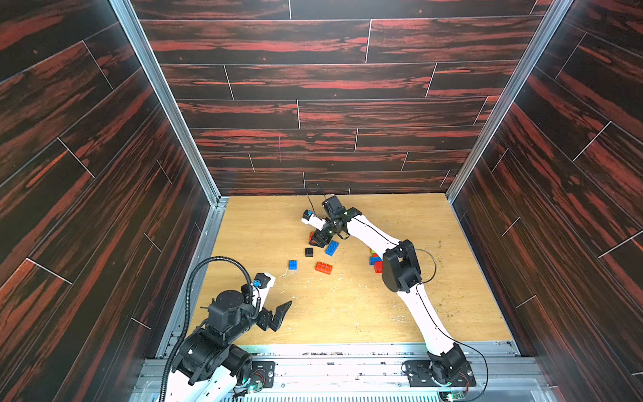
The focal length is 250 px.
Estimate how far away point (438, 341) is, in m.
0.664
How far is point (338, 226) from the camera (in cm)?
81.7
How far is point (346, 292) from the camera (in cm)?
92.7
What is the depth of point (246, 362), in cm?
66.5
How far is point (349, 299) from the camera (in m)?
0.907
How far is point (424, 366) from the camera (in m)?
0.759
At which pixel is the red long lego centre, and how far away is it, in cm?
(320, 267), 96.8 cm
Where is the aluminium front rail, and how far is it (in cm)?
(303, 372), 76.6 cm
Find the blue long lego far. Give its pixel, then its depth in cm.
(331, 249), 102.2 cm
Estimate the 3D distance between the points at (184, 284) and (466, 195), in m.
1.295
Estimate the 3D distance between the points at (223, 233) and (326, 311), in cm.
57.8
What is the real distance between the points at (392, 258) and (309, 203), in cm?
41.0
